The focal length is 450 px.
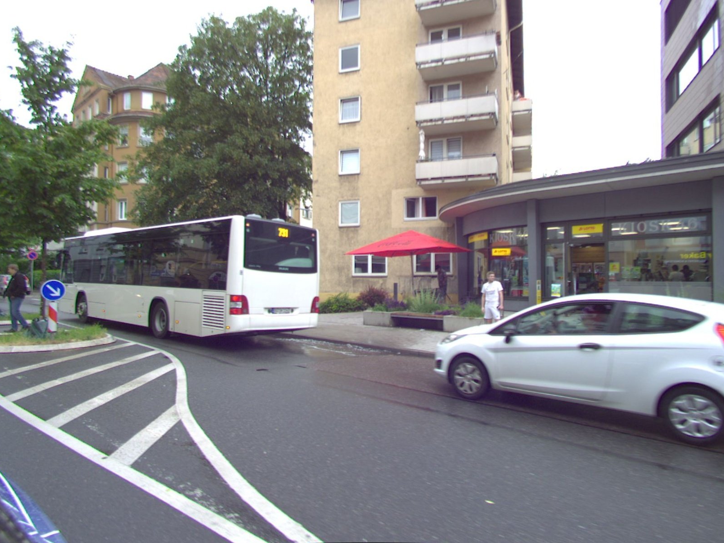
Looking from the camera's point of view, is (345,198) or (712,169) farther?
(345,198)

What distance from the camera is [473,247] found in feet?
64.1

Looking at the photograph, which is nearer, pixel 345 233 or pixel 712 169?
pixel 712 169

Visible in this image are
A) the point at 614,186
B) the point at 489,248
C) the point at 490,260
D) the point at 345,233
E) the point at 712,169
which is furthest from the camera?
the point at 345,233

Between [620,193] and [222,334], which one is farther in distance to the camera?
[620,193]

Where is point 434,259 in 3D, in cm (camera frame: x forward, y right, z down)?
(2237, 361, -56)

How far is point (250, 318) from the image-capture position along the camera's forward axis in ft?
30.6

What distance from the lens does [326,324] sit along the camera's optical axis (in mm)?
10908

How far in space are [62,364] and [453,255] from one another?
17214 mm

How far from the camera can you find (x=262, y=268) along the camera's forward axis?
9557 mm

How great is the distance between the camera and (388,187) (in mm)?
23264

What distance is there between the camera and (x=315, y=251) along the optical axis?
35.6ft

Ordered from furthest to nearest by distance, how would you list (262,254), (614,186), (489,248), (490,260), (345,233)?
(345,233)
(489,248)
(490,260)
(614,186)
(262,254)

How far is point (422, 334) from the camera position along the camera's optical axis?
43.1 feet

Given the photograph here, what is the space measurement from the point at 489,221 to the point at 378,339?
7.63 m

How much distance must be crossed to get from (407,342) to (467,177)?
41.4 ft

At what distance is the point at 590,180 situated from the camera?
13303 mm

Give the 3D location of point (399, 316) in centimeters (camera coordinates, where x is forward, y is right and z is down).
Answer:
(1478, 125, 141)

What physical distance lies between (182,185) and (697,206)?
23812 millimetres

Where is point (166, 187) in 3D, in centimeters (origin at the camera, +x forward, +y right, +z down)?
(2545, -1090, -456)

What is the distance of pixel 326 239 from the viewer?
10961 mm

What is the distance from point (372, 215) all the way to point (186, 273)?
13683mm

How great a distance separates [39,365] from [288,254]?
4931mm
